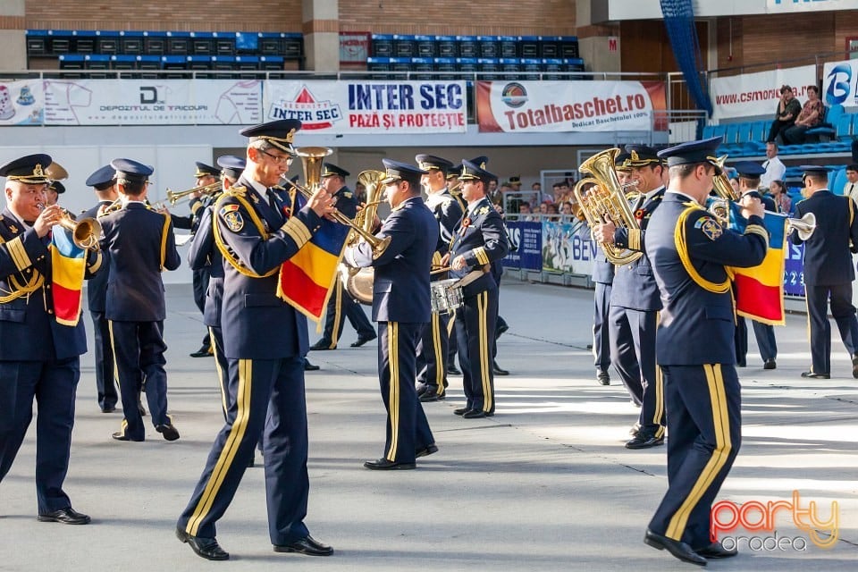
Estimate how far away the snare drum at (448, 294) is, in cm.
927.3
